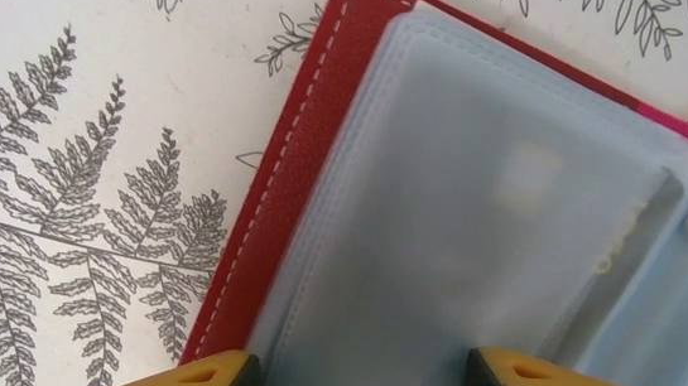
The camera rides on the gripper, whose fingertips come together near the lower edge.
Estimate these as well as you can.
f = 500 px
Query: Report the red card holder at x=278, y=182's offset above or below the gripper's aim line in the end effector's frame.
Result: 3.5cm up.
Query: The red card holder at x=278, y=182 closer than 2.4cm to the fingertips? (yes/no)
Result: No.
